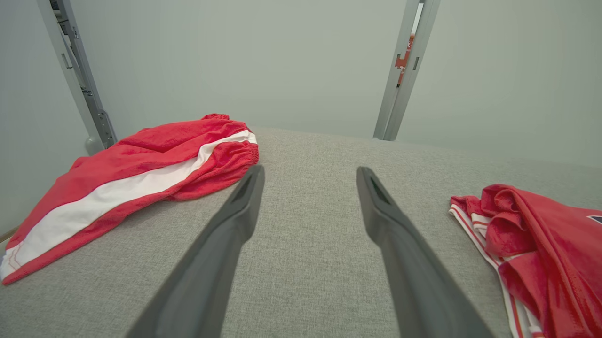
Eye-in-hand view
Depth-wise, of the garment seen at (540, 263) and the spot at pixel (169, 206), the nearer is the garment seen at (540, 263).
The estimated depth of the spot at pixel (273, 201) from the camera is 27.3 cm.
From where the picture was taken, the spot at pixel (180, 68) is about 70.6 cm away.
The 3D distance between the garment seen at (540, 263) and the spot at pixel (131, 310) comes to 33.5 cm.
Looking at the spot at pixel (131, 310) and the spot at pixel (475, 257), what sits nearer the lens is the spot at pixel (131, 310).
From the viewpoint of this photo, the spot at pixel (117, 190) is 23.6 cm away.
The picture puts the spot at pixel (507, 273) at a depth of 19.1 cm.
